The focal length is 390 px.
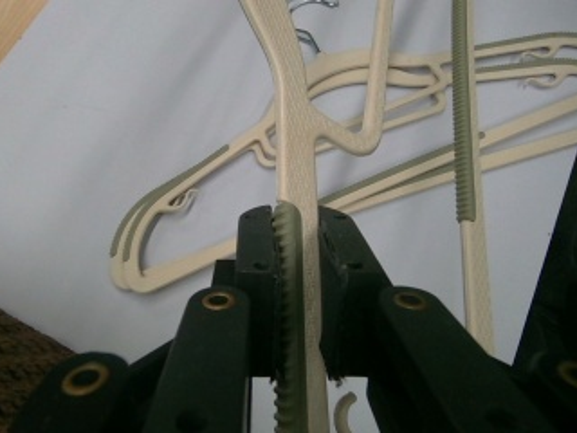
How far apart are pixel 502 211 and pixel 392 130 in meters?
0.097

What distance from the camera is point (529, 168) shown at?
11.68 inches

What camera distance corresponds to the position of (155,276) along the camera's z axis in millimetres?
279

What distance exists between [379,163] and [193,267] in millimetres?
160

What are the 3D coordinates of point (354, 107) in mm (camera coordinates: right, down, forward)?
(52, -88, 320)

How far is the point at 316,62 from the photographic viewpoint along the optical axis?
33.5 cm

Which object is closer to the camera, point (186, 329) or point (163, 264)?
point (186, 329)

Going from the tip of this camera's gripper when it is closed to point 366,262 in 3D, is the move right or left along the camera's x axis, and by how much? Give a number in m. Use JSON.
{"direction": "right", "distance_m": 0.017}

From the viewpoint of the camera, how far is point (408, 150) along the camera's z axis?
306 mm

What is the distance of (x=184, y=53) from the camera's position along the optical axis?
0.349 metres

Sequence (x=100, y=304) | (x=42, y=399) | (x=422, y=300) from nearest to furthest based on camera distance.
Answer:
(x=42, y=399), (x=422, y=300), (x=100, y=304)

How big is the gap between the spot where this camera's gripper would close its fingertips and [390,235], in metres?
0.187

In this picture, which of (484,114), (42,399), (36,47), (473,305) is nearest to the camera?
(42,399)

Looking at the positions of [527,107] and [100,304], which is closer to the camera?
[100,304]

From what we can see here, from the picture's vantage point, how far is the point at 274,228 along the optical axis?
0.340 feet

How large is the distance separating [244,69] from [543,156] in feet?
0.792

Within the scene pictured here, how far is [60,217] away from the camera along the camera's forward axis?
304 mm

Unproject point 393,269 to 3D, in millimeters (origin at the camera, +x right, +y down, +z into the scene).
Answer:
(72, 37, 278)

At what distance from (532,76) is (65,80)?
15.68 inches

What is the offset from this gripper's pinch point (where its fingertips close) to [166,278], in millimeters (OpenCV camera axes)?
(-88, 38, 165)

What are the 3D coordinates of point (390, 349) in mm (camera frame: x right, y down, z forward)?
(17, 23, 68)

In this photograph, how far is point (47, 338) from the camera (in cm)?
26.7

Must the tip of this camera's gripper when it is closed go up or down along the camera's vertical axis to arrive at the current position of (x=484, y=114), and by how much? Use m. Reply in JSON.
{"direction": "up", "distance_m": 0.085}

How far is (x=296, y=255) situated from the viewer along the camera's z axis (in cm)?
9.9

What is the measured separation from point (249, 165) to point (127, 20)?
0.665ft

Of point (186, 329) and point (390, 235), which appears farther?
point (390, 235)
